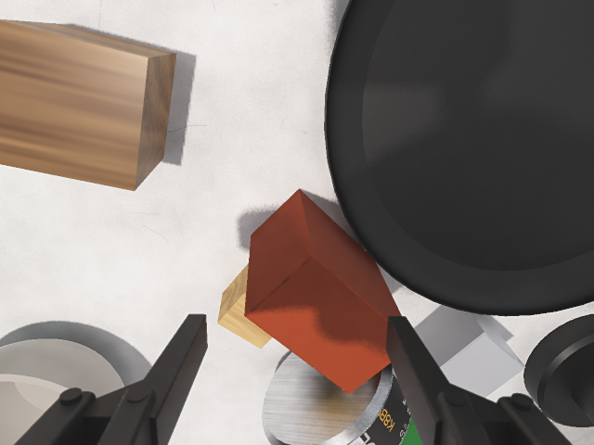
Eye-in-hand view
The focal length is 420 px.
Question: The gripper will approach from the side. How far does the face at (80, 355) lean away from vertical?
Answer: about 22°

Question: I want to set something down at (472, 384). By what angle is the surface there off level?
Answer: about 0°

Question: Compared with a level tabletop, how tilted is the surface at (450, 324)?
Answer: about 90°

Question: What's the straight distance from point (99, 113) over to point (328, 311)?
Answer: about 0.12 m

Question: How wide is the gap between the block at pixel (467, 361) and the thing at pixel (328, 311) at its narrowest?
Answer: about 0.06 m

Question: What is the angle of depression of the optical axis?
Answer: about 66°

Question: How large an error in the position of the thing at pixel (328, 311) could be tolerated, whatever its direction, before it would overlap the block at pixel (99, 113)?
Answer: about 0.06 m

